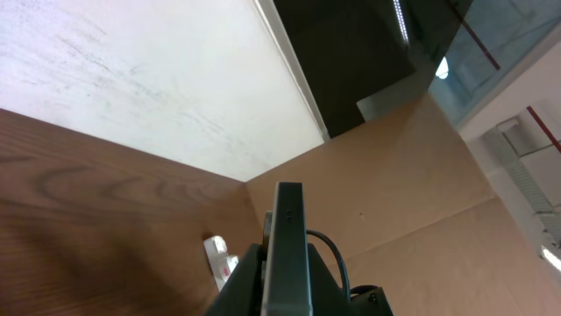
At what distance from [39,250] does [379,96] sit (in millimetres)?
1021

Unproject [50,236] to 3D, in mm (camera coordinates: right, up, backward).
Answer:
(-293, -98, -355)

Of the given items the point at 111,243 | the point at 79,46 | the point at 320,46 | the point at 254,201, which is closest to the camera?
the point at 79,46

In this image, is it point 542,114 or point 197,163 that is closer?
point 197,163

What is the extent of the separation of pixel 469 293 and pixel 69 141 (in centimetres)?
105.4

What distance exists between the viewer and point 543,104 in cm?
240.5

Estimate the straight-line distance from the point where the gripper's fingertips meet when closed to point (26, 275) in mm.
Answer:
371

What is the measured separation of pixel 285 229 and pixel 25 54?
0.400 meters

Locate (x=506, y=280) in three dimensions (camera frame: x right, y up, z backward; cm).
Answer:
(64.1, -34.9, -80.8)

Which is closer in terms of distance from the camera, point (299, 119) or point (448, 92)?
point (299, 119)

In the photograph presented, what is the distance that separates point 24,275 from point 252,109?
461 mm

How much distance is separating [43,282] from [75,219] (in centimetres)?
9.2

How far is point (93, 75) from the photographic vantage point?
382 millimetres

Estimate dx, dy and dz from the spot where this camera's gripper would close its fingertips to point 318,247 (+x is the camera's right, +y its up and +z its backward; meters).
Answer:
(0.124, -0.272, -0.889)

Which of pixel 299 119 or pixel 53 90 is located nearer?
pixel 53 90

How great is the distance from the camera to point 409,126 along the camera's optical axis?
3.249 feet

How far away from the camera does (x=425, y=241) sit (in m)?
0.896

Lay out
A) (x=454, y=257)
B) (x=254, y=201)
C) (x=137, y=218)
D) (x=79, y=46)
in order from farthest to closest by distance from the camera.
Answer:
(x=254, y=201) > (x=454, y=257) > (x=137, y=218) > (x=79, y=46)

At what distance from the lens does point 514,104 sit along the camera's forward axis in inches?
86.14

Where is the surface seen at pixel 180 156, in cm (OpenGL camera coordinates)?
(-25.8, 0.5, -71.3)

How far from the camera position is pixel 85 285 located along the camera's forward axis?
368 mm

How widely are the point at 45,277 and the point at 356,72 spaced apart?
0.815 metres

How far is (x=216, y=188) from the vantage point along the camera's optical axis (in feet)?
2.917

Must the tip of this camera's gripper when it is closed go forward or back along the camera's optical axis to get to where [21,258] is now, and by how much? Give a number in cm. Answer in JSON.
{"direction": "forward", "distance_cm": 22.0}

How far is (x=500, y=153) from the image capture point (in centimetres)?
288.5

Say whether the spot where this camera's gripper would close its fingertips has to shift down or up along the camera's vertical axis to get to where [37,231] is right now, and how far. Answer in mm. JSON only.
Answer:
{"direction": "down", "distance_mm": 55}

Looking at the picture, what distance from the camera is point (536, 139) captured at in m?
2.512
